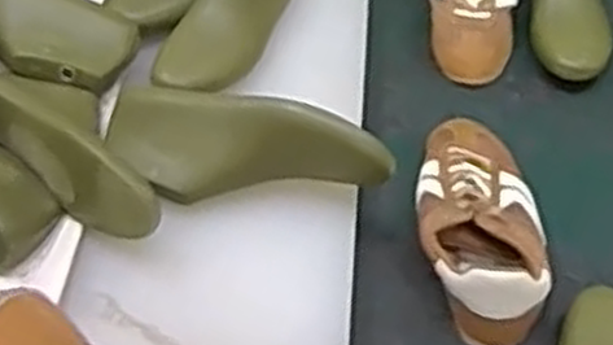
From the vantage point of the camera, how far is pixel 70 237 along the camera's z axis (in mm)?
829

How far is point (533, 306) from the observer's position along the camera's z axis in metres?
0.814

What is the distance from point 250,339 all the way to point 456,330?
0.176 meters

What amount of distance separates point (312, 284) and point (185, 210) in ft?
0.423

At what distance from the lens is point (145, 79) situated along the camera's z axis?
0.947 metres

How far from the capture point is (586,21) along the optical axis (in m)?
1.046

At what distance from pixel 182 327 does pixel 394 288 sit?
0.634 ft

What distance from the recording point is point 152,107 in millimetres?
853

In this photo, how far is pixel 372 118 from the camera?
994 millimetres

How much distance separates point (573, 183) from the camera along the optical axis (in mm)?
948

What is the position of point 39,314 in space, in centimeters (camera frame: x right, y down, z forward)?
(-11.8, 6.3, 43.9)

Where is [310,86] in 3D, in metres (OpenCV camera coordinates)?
(0.003, -0.084, 0.976)

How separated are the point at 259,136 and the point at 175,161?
75 millimetres

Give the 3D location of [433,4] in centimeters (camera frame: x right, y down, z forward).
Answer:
(13.3, -17.6, 105.9)

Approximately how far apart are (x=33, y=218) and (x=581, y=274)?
47.1cm

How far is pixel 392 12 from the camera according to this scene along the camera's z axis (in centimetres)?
110.3

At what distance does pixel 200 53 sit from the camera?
0.945 metres

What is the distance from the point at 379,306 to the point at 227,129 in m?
0.197
